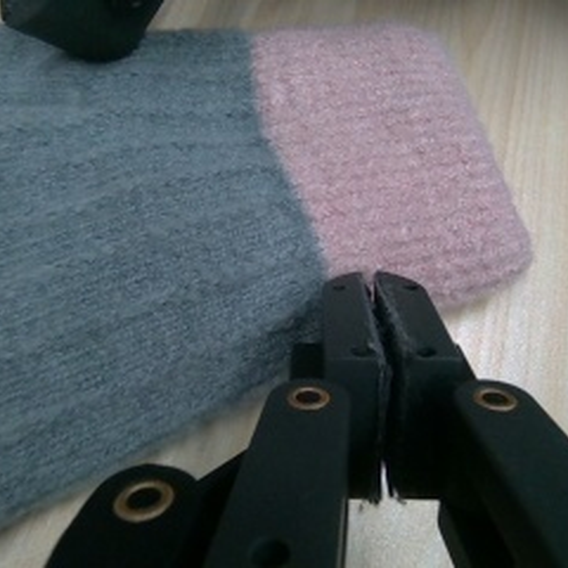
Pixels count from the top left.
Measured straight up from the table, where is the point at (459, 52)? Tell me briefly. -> Its height is 0 millimetres.
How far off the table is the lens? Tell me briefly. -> It's 110 millimetres up.
